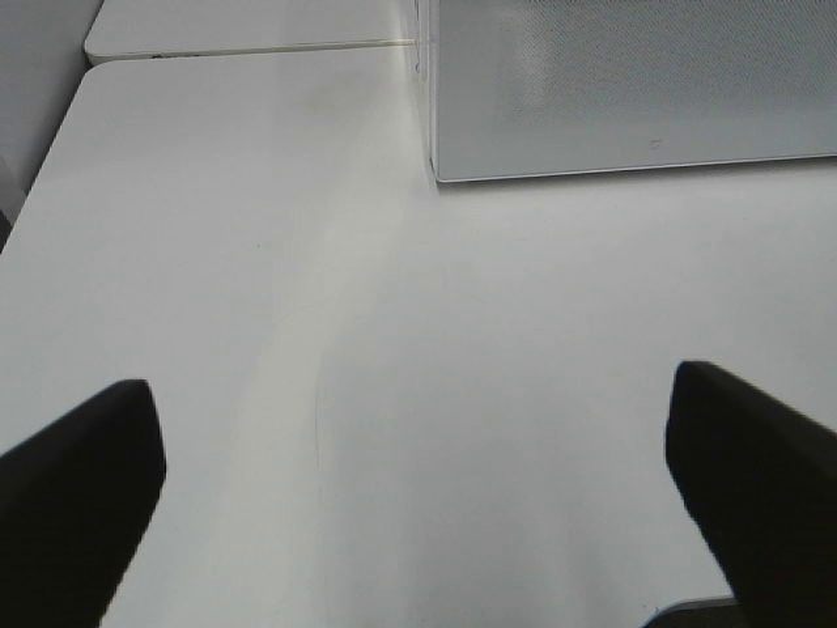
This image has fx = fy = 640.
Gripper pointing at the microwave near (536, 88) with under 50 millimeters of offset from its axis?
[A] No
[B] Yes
A
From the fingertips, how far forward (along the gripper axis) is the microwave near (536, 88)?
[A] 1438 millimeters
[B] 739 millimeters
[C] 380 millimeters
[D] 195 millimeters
C
